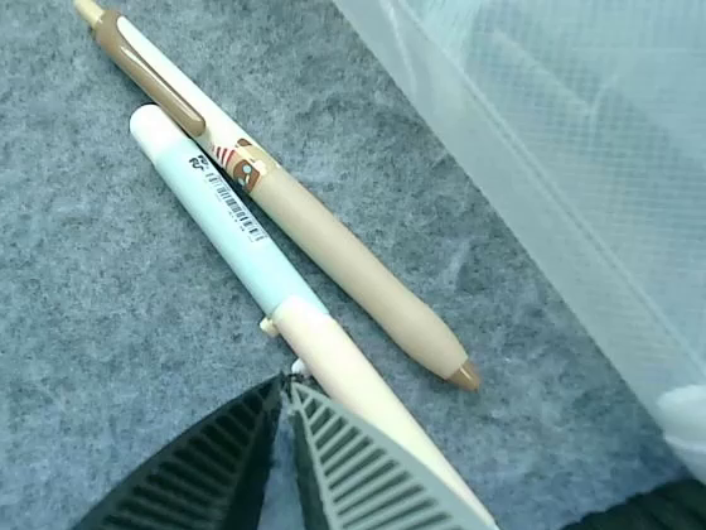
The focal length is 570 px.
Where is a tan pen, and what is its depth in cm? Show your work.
Position in the image: (328, 244)
Edges: (263, 207), (293, 177)
Apparent size = √((293 − 263)² + (207 − 177)²) = 42 px
Physical size ≈ 1.0 cm
Distance from the camera = focal length × physical size / apparent size = 570 × 1.0 / 42 = 13.6 cm
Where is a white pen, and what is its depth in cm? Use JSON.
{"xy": [231, 212], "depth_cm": 13.8}
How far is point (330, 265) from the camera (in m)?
0.13
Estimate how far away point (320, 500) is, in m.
0.10
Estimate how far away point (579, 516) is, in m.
0.12
